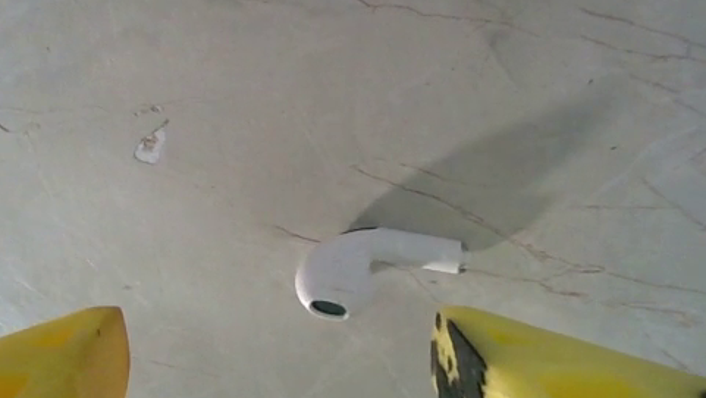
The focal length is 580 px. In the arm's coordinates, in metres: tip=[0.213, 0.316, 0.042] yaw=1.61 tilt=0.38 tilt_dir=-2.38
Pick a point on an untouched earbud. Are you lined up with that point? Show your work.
Untouched earbud: at (332, 278)
Spot straight below the gripper: (307, 274)
Gap right in the picture ≈ 0.005 m
Gap up in the picture ≈ 0.000 m
Picture right, in the arm's axes = (cos(yaw), sin(yaw)) = (cos(1.61), sin(1.61)) = (-0.039, 0.999)
Picture up, in the arm's axes = (-sin(yaw), cos(yaw)) = (-0.999, -0.039)
Move = gap right · picture right + gap up · picture up = 0.005 · (-0.039, 0.999) + 0.000 · (-0.999, -0.039) = (0.000, 0.005) m
New position = tip + move = (0.213, 0.316) + (0.000, 0.005) = (0.213, 0.321) m
Distance to move = √(0.000² + 0.005²) = 0.005 m
Lined up (within 0.02 m)? 0.005 < 0.02, so yes
